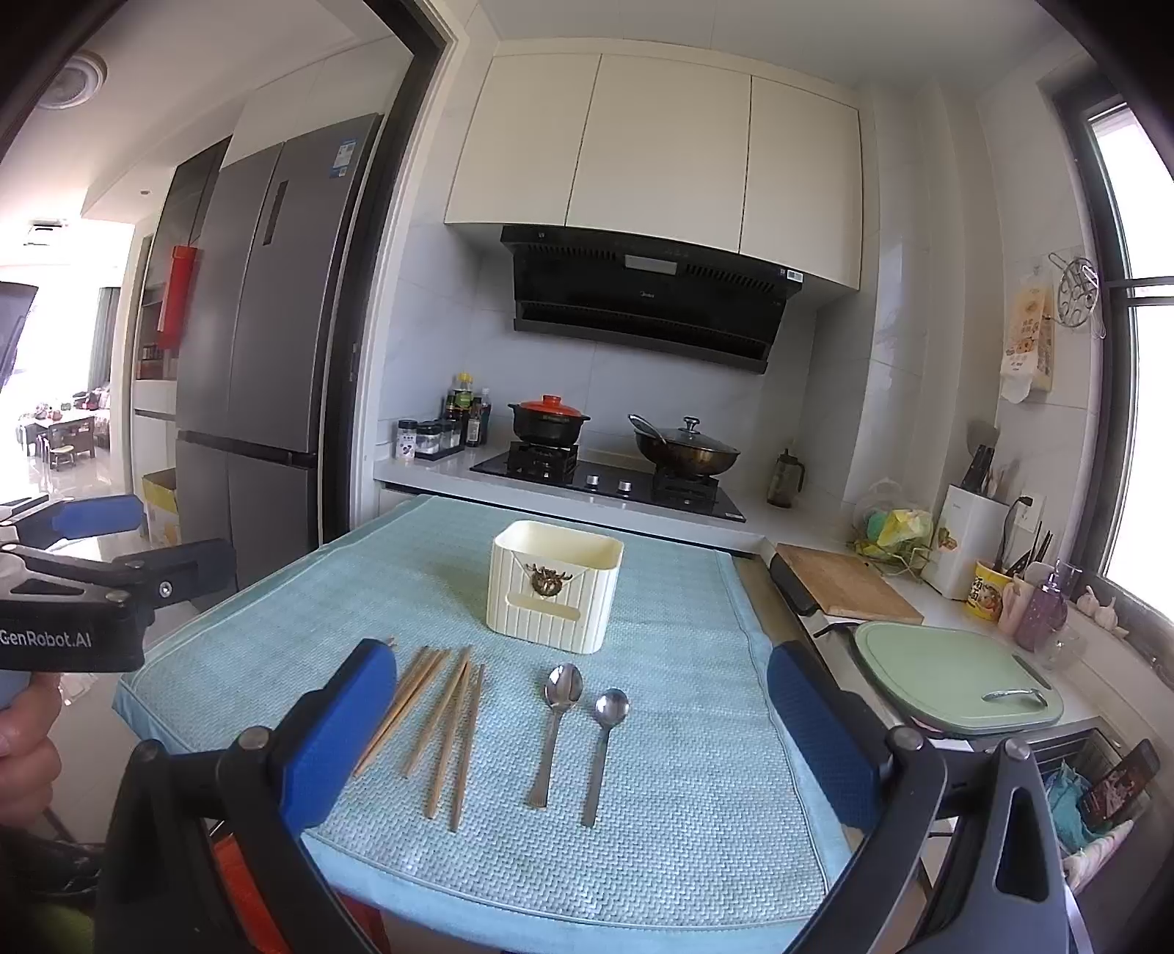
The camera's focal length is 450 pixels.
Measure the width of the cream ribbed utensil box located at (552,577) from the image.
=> 0.158 meters
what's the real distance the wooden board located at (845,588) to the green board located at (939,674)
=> 0.277 meters
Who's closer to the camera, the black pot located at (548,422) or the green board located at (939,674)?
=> the green board
